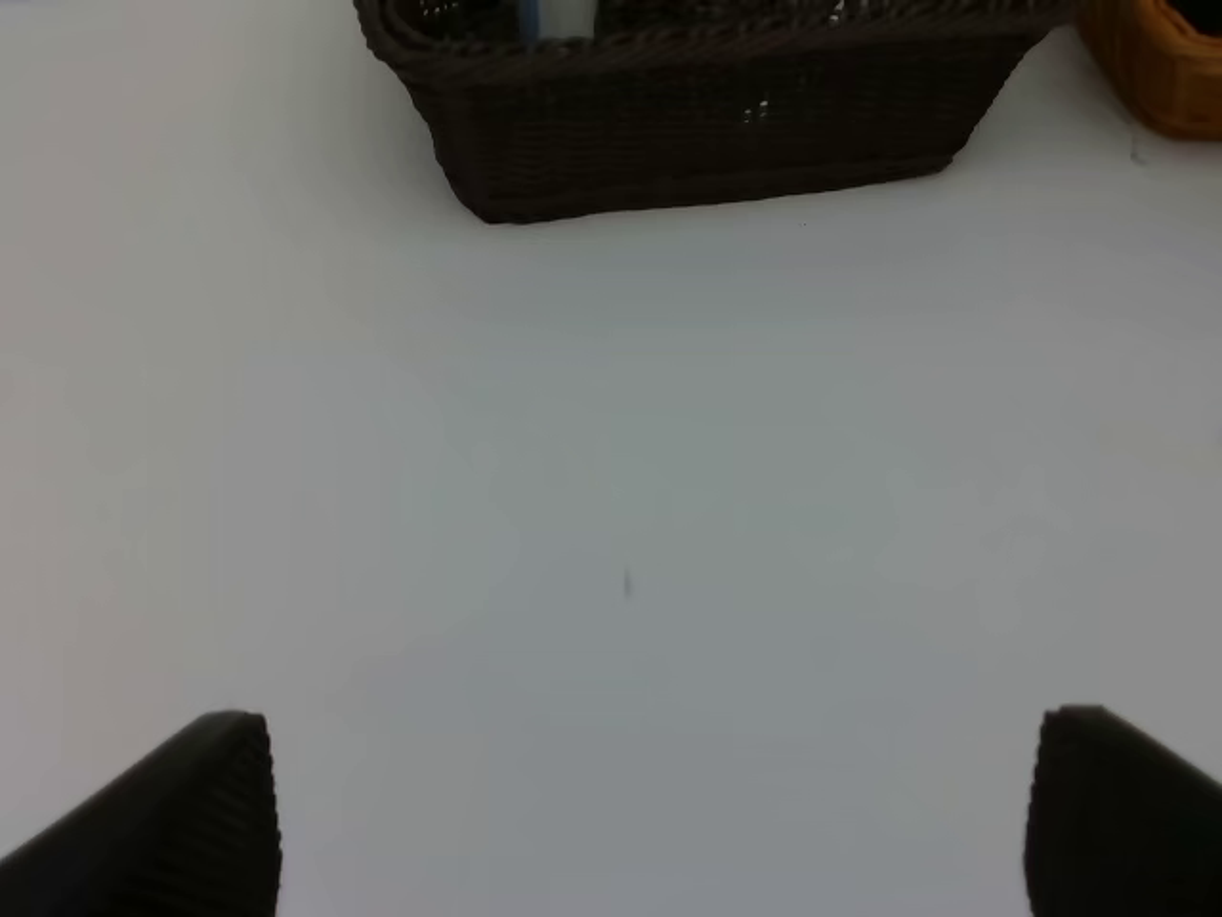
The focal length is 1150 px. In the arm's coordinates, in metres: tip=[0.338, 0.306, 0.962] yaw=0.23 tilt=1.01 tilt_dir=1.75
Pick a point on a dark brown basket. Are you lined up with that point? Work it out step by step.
Dark brown basket: pixel (709, 115)
Going straight down, the gripper lands: below the picture
Gap right in the picture: about 0.054 m
Gap up in the picture: about 0.354 m
Picture right, in the arm's axes = (cos(yaw), sin(yaw)) = (cos(0.23), sin(0.23)) = (0.974, 0.228)
Picture up, in the arm's axes = (-sin(yaw), cos(yaw)) = (-0.228, 0.974)
Move = gap right * picture right + gap up * picture up = 0.054 * (0.974, 0.228) + 0.354 * (-0.228, 0.974) = (-0.028, 0.357) m
Target = tip + move = (0.338, 0.306) + (-0.028, 0.357) = (0.310, 0.663) m
Length of the move = sqrt((-0.028)^2 + 0.357^2) = 0.358 m
Lined up (within 0.02 m)? 0.358 >= 0.02, so no
